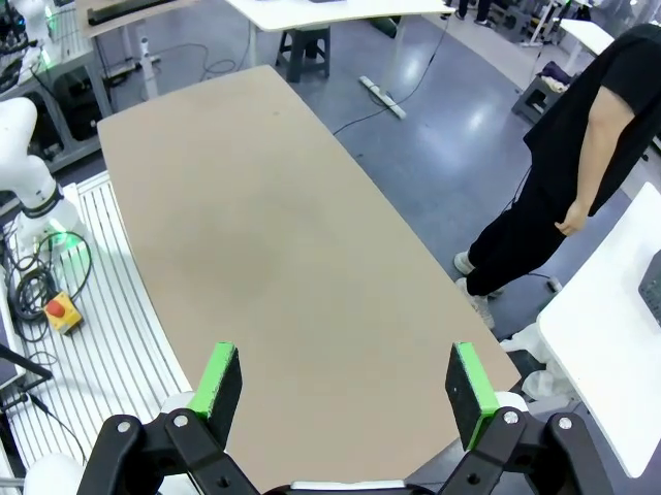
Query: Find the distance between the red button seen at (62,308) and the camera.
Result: 71.8 centimeters.
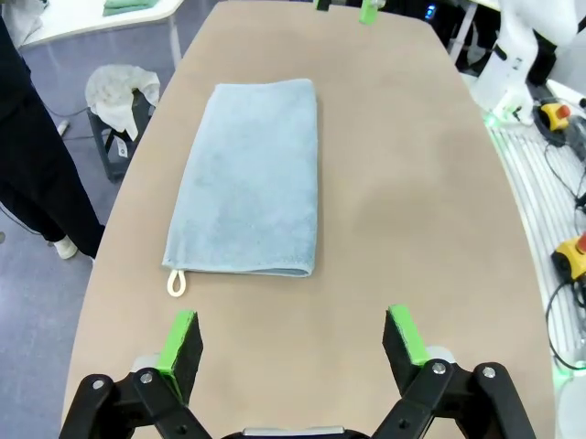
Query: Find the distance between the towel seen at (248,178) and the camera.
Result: 43.5 centimeters.
